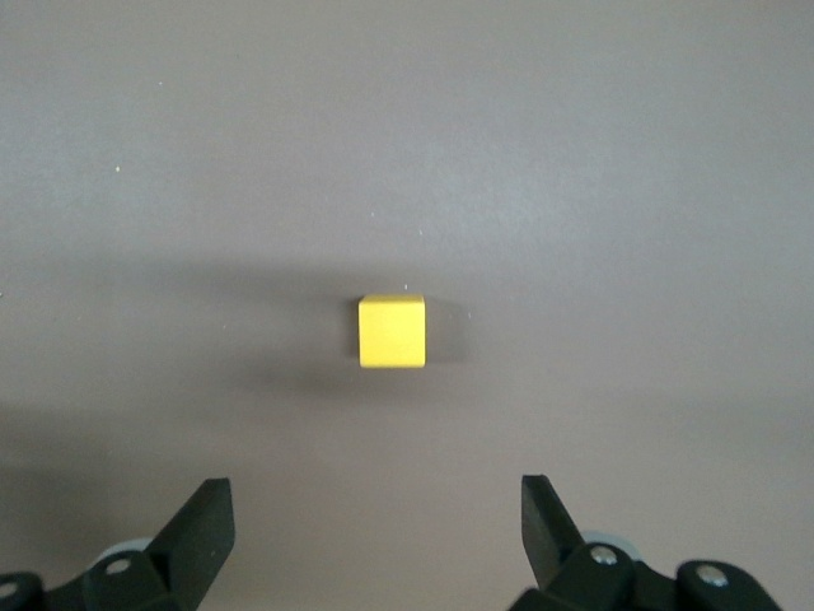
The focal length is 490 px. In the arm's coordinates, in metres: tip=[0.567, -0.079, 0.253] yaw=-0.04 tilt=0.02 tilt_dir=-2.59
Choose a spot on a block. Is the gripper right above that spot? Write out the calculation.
Block: at (391, 318)
Spot straight below the gripper: (397, 350)
Offset right in the image ~ -0.005 m
Offset up in the image ~ 0.025 m
Image right, in the arm's axes = (cos(yaw), sin(yaw)) = (cos(-0.04), sin(-0.04)) = (0.999, -0.040)
Image up, in the arm's axes = (-sin(yaw), cos(yaw)) = (0.040, 0.999)
Move = offset right * image right + offset up * image up = -0.005 * (0.999, -0.040) + 0.025 * (0.040, 0.999) = (-0.004, 0.025) m
Target = tip + move = (0.567, -0.079) + (-0.004, 0.025) = (0.563, -0.054) m
Length of the move = sqrt((-0.004)**2 + 0.025**2) = 0.025 m
Lined up (within 0.02 m)? 0.025 >= 0.02, so no
